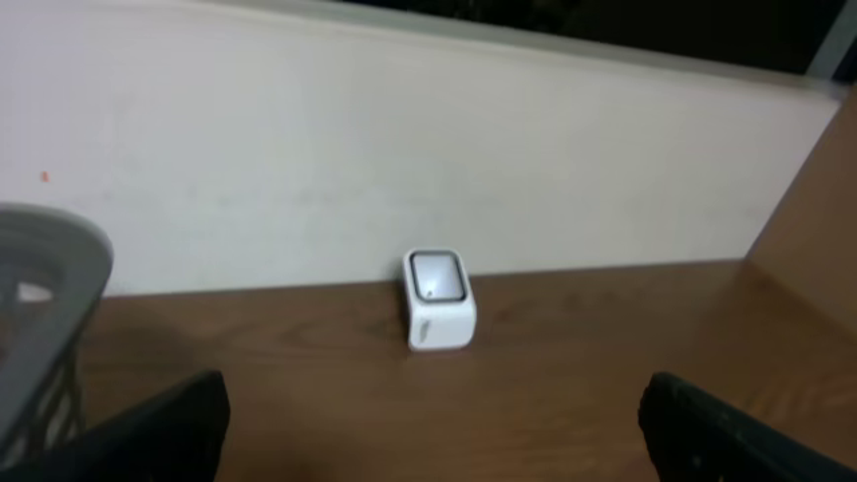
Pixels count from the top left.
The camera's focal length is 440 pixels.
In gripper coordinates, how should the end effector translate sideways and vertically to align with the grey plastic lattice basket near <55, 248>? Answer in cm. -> The gripper should go 19.2 cm left and 2.8 cm down.
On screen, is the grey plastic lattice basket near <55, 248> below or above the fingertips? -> The grey plastic lattice basket near <55, 248> appears above the fingertips in the picture.
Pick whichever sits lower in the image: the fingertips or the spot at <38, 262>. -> In the image, the fingertips appear lower than the spot at <38, 262>.
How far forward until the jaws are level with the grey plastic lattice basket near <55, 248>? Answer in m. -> Approximately 0.125 m.
